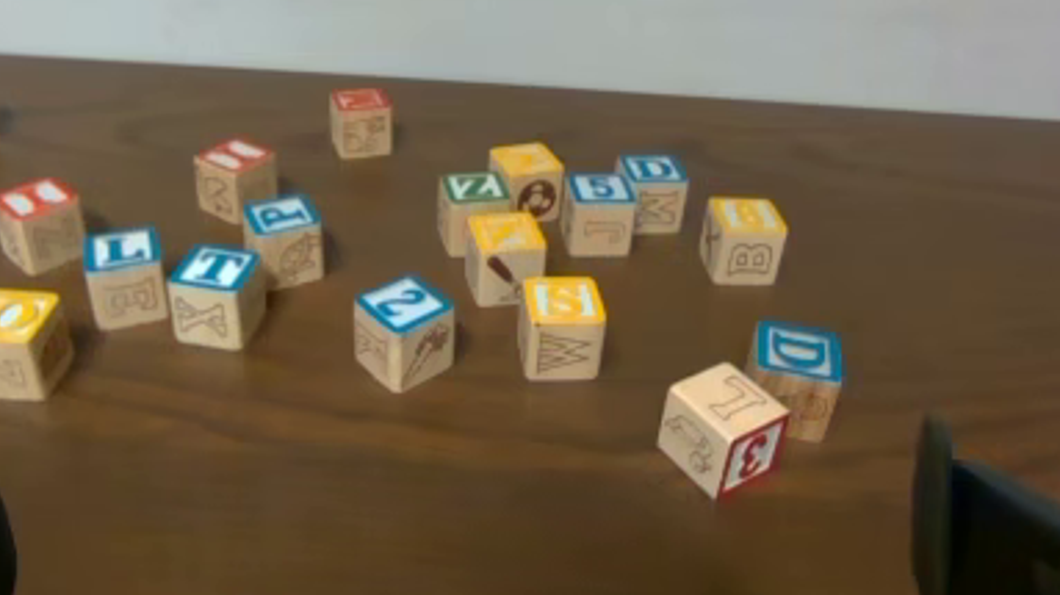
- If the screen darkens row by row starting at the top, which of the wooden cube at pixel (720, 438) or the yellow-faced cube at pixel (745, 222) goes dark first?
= the yellow-faced cube
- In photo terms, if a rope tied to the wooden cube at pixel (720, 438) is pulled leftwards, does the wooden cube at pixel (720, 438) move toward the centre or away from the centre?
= toward the centre
